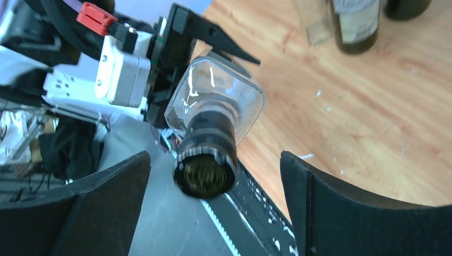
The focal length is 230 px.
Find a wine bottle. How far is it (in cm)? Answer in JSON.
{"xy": [355, 13], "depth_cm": 35.6}
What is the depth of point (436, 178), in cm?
35.2
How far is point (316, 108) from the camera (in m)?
0.47
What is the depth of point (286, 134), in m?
0.49
